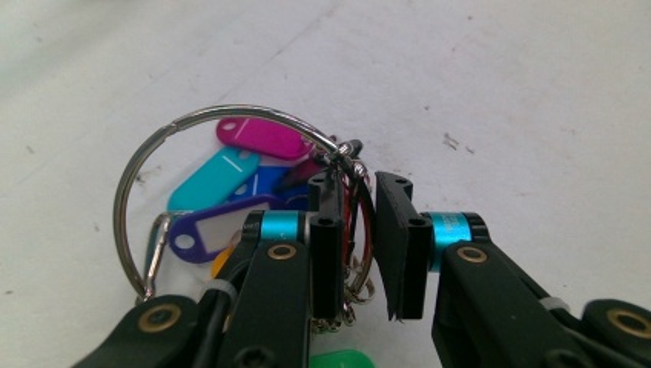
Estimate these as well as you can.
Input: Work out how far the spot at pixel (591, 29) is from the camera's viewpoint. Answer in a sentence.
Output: From the viewpoint of this photo, the spot at pixel (591, 29) is 18.6 cm away.
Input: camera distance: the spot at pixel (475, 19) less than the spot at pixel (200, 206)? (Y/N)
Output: N
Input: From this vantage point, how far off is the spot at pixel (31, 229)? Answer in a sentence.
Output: The spot at pixel (31, 229) has a depth from the camera of 14.5 cm.
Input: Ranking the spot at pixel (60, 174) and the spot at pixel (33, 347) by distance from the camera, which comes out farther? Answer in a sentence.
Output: Between the spot at pixel (60, 174) and the spot at pixel (33, 347), the greater distance from the camera belongs to the spot at pixel (60, 174).
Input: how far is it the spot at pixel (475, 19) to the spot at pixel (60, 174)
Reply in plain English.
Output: Straight-line distance, the spot at pixel (475, 19) to the spot at pixel (60, 174): 23.1 cm.
